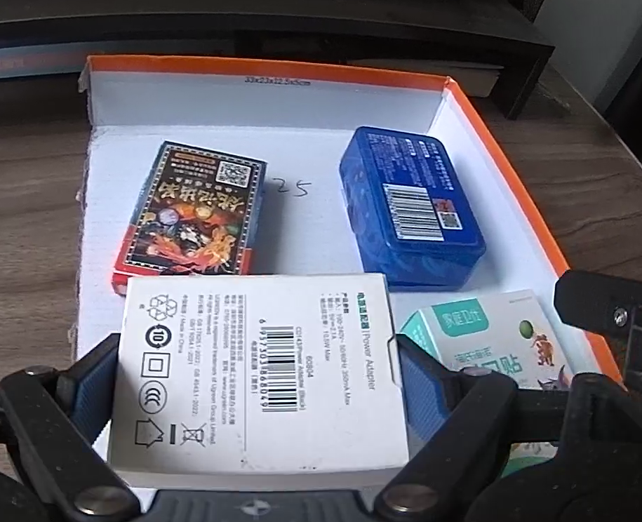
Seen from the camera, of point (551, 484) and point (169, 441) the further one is point (169, 441).
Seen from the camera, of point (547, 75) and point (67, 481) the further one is point (547, 75).
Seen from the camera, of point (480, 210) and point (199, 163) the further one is point (480, 210).
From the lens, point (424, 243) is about 24.5 cm away.
